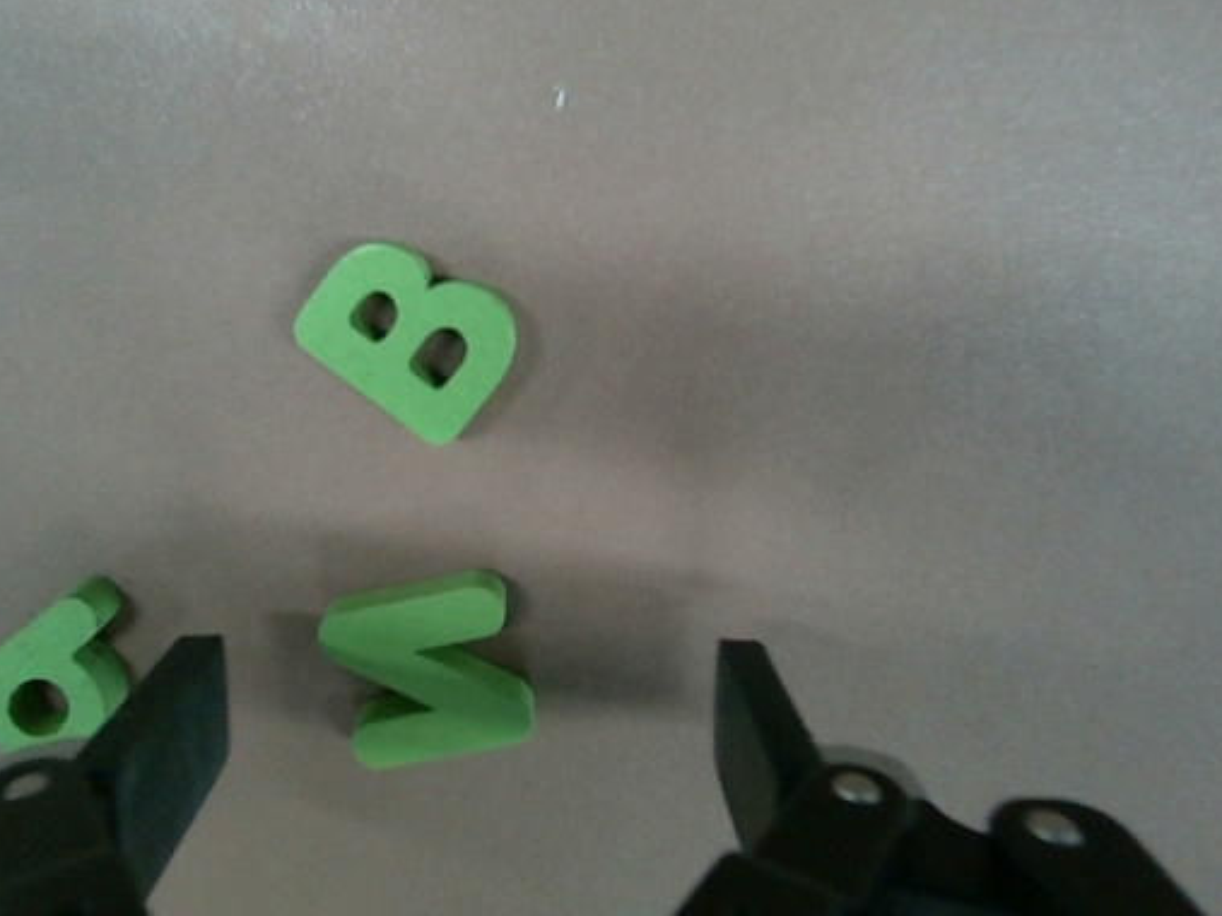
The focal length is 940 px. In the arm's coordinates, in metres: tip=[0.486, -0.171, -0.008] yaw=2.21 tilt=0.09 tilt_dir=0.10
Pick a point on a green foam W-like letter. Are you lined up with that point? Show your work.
Green foam W-like letter: pixel (454, 705)
Going straight down, the gripper lands at: (469, 701)
Offset right in the image ≈ -0.003 m
Offset up in the image ≈ 0.003 m
Image right, in the arm's axes = (cos(yaw), sin(yaw)) = (cos(2.21), sin(2.21)) = (-0.597, 0.803)
Image up, in the arm's axes = (-sin(yaw), cos(yaw)) = (-0.803, -0.597)
Move = offset right × image right + offset up × image up = -0.003 × (-0.597, 0.803) + 0.003 × (-0.803, -0.597) = (-0.001, -0.004) m
New position = tip + move = (0.486, -0.171) + (-0.001, -0.004) = (0.485, -0.175) m
Distance to move = √((-0.001)² + (-0.004)²) = 0.004 m
Lined up (within 0.02 m)? 0.004 < 0.02, so yes
